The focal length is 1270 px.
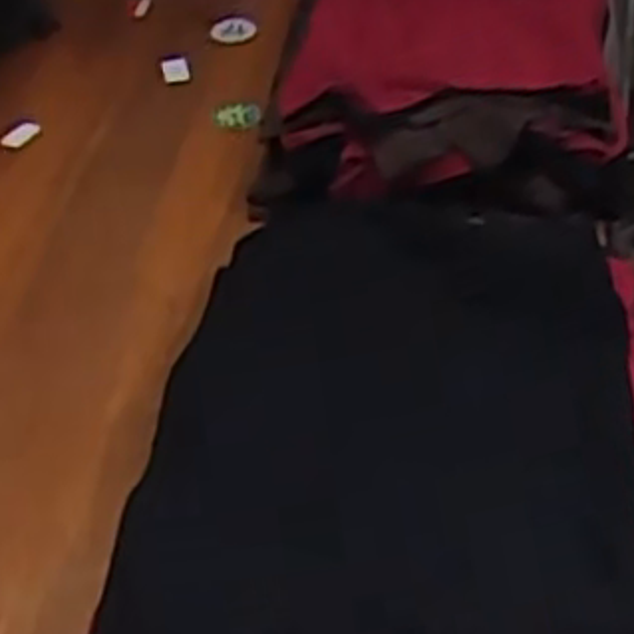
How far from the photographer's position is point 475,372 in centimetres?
105.7

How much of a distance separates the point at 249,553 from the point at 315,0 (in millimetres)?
785

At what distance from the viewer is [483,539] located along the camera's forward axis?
3.052ft

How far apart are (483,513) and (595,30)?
96.1cm

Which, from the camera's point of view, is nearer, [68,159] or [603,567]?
[603,567]

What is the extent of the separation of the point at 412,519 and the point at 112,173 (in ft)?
1.935

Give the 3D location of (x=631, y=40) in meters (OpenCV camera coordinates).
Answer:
(0.565, -0.494, 2.340)

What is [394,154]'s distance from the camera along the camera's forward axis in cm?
123.5

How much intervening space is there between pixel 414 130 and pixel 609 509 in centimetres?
46.2

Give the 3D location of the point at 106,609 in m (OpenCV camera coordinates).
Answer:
(-0.145, 0.200, 0.855)

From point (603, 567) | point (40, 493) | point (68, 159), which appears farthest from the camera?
point (68, 159)

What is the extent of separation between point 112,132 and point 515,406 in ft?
2.081

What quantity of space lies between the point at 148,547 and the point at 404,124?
518 millimetres

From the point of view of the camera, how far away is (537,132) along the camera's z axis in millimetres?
1229

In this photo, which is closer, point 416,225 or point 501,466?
point 501,466

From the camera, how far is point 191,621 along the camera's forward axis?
85.9cm

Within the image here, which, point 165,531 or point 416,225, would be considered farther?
point 416,225

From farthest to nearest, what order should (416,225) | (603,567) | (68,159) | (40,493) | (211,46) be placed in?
(211,46)
(68,159)
(416,225)
(40,493)
(603,567)

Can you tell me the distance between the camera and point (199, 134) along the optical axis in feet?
4.746

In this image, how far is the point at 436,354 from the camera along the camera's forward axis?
1.079 metres

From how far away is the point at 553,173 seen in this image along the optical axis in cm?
122.5

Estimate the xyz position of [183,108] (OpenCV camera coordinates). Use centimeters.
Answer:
(-15.5, -24.0, 149.1)

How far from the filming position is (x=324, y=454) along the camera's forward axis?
3.320 feet
